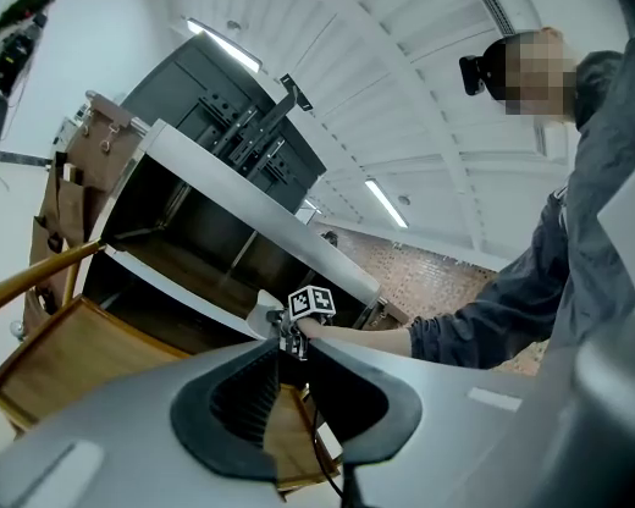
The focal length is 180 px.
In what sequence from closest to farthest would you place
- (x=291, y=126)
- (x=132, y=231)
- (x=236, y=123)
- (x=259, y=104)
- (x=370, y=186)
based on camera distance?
1. (x=132, y=231)
2. (x=236, y=123)
3. (x=259, y=104)
4. (x=291, y=126)
5. (x=370, y=186)

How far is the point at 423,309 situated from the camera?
296.5 centimetres

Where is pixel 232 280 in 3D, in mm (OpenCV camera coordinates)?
(-345, 109, 700)

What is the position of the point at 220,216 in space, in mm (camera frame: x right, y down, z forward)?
(-430, -168, 743)

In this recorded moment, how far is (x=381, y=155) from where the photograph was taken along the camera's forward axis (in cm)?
274.0

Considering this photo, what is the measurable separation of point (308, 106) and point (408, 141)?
1822 mm

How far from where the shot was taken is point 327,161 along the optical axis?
149.26 inches

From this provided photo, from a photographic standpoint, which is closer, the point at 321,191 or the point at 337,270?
the point at 337,270

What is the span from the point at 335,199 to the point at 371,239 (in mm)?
1532

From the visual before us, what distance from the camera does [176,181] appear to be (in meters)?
0.562

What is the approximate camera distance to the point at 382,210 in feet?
13.916

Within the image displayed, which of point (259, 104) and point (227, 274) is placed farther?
point (259, 104)

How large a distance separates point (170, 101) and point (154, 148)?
666 millimetres

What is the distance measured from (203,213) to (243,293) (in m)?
0.404

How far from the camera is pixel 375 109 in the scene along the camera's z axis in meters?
1.964

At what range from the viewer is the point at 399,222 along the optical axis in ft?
11.583

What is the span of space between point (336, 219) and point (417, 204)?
107.08 inches

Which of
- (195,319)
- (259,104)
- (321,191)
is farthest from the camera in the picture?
(321,191)

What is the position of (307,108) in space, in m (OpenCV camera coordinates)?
(-0.047, -0.930, 0.991)

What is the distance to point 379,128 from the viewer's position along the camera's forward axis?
7.357 feet

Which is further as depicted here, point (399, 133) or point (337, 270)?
point (399, 133)

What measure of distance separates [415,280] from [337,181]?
2.834 meters

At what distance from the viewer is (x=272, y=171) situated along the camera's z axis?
3.309 feet
